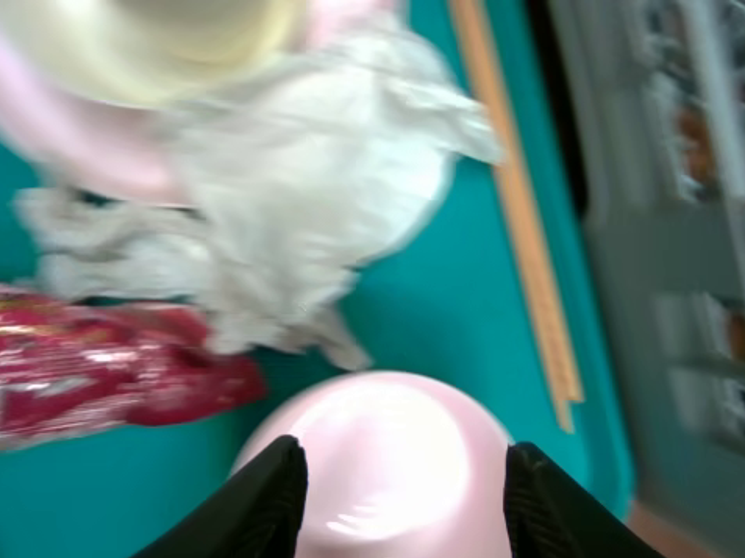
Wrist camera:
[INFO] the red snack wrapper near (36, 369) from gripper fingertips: 169 millimeters.
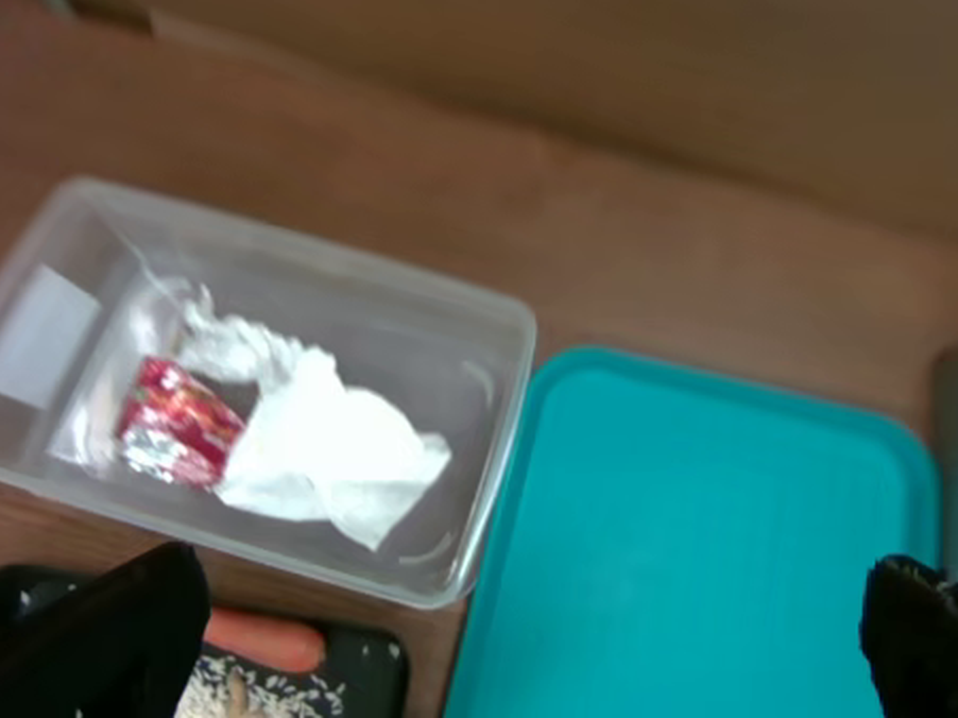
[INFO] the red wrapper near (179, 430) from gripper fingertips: 429 millimeters.
